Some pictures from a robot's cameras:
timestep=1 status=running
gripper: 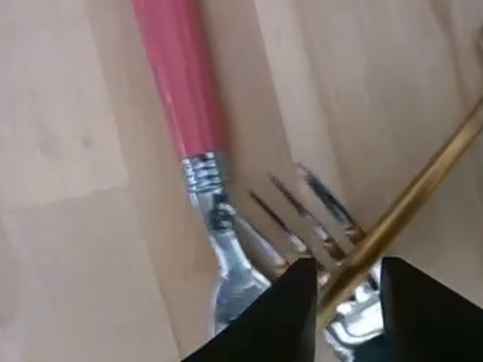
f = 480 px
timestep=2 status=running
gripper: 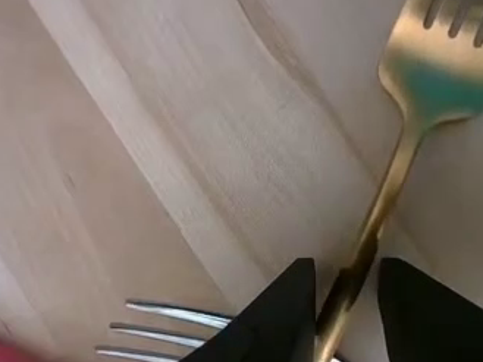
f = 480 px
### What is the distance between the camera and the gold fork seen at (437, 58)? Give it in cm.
Roughly 9.1cm.

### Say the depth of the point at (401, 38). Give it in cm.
Roughly 9.3cm.

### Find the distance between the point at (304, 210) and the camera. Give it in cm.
Roughly 10.3cm.

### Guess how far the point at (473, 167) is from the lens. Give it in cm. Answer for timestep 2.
Roughly 9.2cm.

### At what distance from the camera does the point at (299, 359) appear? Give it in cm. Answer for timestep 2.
Roughly 6.9cm.

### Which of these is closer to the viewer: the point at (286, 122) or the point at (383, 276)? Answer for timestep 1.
The point at (383, 276).

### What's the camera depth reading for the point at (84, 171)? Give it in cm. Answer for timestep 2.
Roughly 11.7cm.

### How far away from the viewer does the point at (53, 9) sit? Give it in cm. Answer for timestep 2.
Roughly 11.5cm.

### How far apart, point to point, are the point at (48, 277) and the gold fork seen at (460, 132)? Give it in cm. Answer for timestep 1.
Roughly 12.9cm.

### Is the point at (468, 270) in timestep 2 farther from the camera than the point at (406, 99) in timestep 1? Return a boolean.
False

